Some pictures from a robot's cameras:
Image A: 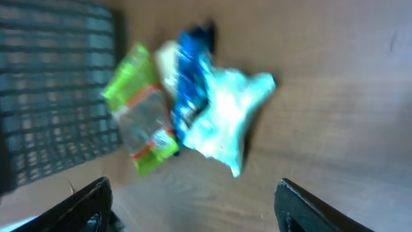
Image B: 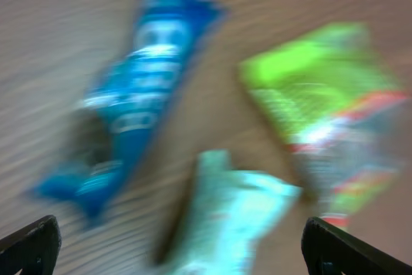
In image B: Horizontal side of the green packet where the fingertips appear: left
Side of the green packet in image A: left.
